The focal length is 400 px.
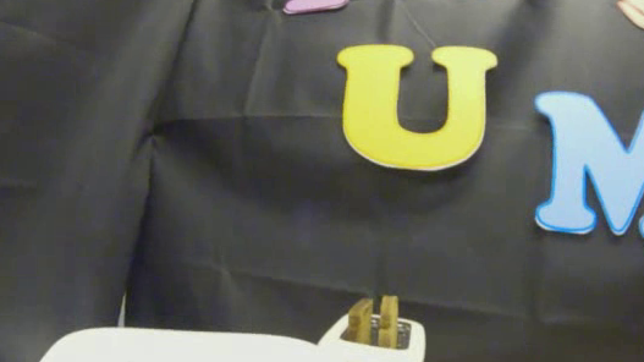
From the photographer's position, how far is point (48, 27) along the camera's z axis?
673 millimetres

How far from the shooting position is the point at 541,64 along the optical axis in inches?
28.46

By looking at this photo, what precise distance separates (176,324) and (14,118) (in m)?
0.710

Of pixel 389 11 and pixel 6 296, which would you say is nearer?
pixel 6 296

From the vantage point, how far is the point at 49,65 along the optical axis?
693 mm

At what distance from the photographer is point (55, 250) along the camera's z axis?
709 mm

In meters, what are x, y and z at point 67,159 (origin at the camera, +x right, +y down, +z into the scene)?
(-0.564, -0.081, 0.748)

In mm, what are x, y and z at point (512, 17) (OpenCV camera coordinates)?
(453, -458, 773)

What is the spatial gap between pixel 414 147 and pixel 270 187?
0.333 meters

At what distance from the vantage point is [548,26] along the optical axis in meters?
0.731

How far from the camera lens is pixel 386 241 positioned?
0.768 meters

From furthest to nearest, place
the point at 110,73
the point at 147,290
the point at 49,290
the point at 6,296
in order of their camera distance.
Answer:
the point at 147,290
the point at 110,73
the point at 49,290
the point at 6,296

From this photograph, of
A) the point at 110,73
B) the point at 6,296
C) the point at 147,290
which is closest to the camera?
the point at 6,296

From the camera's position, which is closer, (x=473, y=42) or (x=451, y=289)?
(x=451, y=289)

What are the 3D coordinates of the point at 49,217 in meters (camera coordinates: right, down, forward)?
(-0.592, 0.063, 0.702)

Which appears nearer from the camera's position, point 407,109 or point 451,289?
point 451,289

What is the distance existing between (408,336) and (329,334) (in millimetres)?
141

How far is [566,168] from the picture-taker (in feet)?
2.146

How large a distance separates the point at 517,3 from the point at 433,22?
23.2cm

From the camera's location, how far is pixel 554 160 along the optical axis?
0.668 meters

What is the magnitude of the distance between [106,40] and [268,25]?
428 mm

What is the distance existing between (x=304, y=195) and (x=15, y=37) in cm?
77.5

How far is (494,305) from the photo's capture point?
66.7 centimetres
